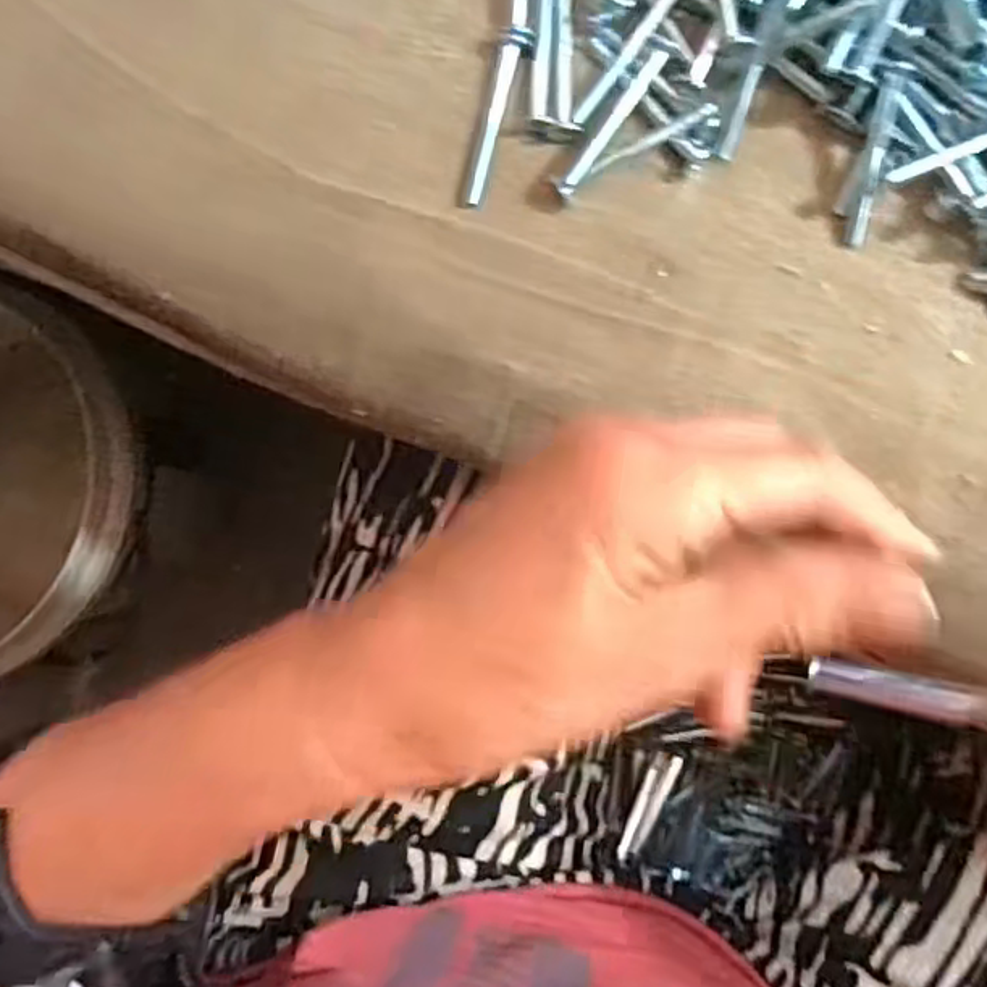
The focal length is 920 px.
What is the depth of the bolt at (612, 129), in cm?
29.6
